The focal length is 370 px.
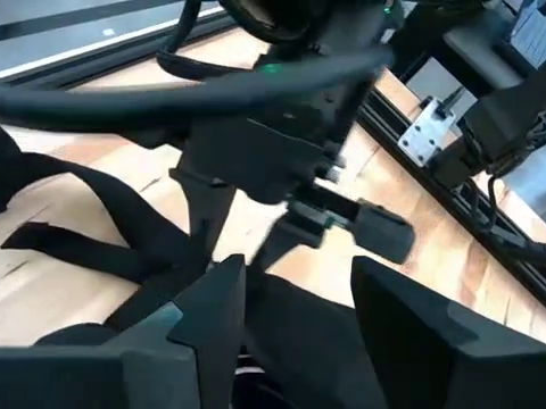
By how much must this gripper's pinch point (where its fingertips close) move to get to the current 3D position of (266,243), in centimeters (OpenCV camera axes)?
(-1.2, 0.3, 11.1)

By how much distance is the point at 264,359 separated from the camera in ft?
0.885

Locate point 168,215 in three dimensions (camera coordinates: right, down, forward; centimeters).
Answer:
(-9.9, 1.0, 35.0)

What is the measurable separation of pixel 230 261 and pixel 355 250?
1.151 ft

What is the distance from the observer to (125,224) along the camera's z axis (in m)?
0.318

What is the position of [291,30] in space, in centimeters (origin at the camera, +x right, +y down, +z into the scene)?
(0.9, -8.5, 17.9)

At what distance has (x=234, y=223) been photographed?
0.377 metres

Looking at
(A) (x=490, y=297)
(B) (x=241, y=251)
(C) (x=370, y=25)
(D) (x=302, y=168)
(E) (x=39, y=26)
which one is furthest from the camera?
(E) (x=39, y=26)

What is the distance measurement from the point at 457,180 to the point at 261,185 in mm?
447

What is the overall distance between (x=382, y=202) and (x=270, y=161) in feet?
1.203

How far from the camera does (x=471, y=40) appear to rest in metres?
0.743

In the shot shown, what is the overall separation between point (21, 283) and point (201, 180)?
17.6 centimetres

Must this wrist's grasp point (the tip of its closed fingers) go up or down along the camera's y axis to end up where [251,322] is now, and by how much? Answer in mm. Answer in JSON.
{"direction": "down", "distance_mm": 68}

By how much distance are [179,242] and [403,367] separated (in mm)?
285

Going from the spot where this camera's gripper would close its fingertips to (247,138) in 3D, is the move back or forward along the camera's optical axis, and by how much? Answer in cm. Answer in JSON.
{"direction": "forward", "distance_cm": 4.6}

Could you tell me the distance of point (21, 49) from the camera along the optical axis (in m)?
1.373

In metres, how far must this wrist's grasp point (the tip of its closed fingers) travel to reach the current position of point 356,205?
0.104

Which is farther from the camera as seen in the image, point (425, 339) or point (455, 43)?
point (455, 43)

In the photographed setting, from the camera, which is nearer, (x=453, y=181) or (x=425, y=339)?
(x=425, y=339)

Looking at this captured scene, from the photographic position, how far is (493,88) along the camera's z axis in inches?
28.57

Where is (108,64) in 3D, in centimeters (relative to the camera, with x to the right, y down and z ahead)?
(-17.6, -15.1, 39.2)

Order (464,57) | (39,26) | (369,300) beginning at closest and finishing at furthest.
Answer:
(369,300), (464,57), (39,26)

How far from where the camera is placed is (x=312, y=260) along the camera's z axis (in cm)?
39.9

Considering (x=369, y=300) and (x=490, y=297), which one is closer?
(x=369, y=300)

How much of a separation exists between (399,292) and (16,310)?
286 mm

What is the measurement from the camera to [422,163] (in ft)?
1.775

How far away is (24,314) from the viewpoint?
0.858 feet
